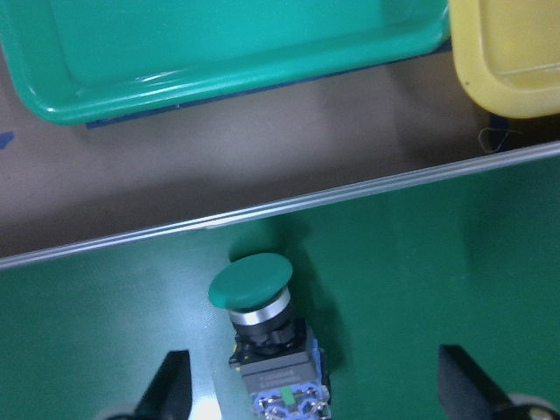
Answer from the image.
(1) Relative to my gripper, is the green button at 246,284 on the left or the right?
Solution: left
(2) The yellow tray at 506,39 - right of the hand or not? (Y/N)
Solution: Y
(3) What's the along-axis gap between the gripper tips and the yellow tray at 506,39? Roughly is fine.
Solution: 8 centimeters
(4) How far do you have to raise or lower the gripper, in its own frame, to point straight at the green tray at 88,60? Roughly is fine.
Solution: 14 centimeters up
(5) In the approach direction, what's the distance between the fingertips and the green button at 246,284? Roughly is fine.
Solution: 3 centimeters
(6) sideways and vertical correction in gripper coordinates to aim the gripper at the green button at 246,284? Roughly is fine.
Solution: 3 centimeters to the left, then 2 centimeters up
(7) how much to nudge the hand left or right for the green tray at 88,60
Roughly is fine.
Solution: 13 centimeters to the left
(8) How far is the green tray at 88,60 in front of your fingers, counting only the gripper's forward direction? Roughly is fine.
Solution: 10 centimeters
